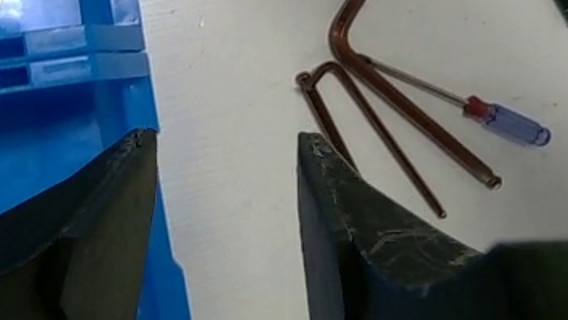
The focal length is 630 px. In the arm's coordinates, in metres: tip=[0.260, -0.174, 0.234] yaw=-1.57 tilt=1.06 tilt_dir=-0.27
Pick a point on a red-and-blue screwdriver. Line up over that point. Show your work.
Red-and-blue screwdriver: at (468, 109)
Where the gripper would land: (73, 144)
Offset right in the image ≈ 0.275 m
Offset up in the image ≈ 0.025 m
Image right, in the arm's axes = (cos(yaw), sin(yaw)) = (cos(-1.57), sin(-1.57)) = (0.001, -1.000)
Image up, in the arm's axes = (-sin(yaw), cos(yaw)) = (1.000, 0.001)
Move = offset right * image right + offset up * image up = 0.275 * (0.001, -1.000) + 0.025 * (1.000, 0.001) = (0.025, -0.275) m
New position = tip + move = (0.260, -0.174) + (0.025, -0.275) = (0.285, -0.449) m
Distance to move = sqrt(0.025^2 + (-0.275)^2) = 0.276 m
Lined up to begin with (within 0.02 m)? 0.276 >= 0.02, so no
